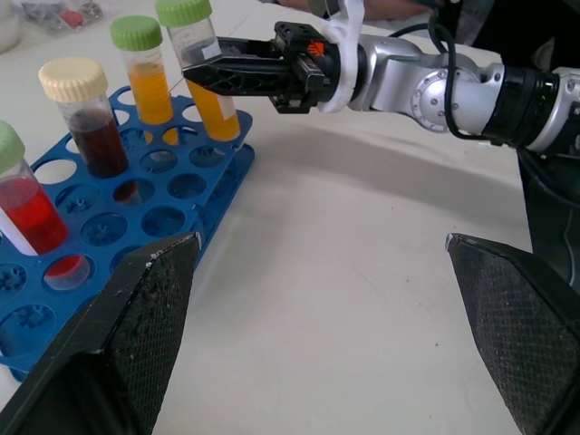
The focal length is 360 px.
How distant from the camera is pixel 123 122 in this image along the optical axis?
312 millimetres

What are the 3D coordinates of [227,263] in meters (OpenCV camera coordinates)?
(-0.047, 0.033, 0.271)

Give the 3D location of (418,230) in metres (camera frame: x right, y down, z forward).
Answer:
(0.111, 0.009, 0.309)

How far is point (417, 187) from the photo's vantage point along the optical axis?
0.346m

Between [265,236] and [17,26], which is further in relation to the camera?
[17,26]

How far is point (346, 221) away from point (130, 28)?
21.9 cm

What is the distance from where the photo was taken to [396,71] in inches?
10.79

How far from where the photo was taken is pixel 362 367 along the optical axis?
230 mm

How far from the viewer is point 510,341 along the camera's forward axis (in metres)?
0.073

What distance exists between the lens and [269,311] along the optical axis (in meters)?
0.249

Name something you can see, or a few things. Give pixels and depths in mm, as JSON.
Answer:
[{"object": "dark red tube", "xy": [91, 121], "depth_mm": 224}, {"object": "orange tube", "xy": [149, 76], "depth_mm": 271}]

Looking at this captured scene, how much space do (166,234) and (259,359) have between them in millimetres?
103

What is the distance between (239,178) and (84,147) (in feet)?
0.416

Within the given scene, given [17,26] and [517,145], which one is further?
[17,26]

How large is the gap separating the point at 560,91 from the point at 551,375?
0.895 feet

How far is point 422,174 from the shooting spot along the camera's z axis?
0.359m

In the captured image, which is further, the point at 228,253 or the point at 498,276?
the point at 228,253

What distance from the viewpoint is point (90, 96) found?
211mm
